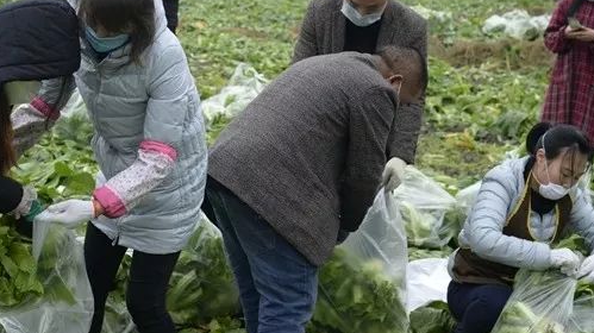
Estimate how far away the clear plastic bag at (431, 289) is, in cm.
389.3
